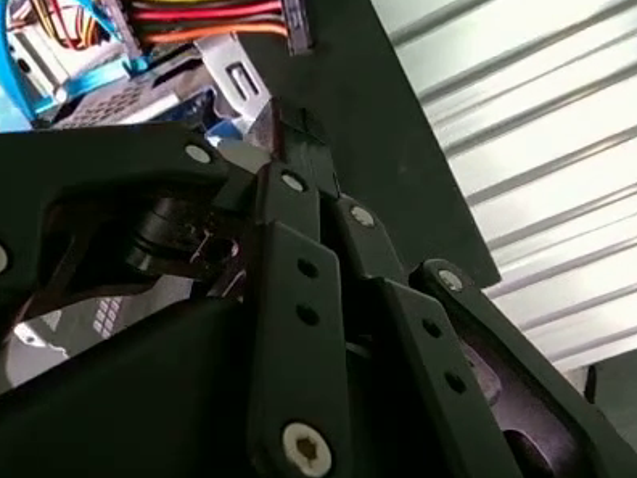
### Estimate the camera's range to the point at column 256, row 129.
It's about 15.6 cm away.

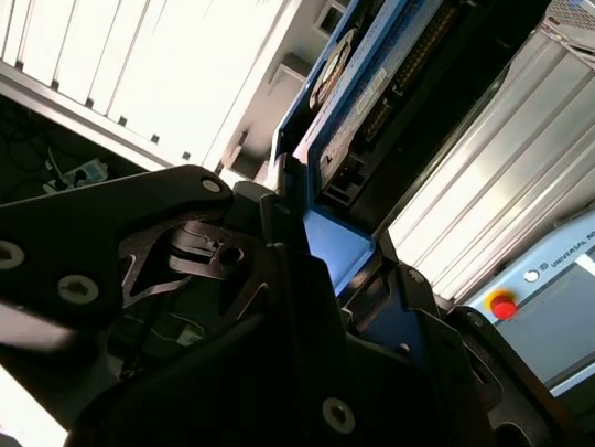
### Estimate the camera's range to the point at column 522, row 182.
It's about 50.8 cm away.

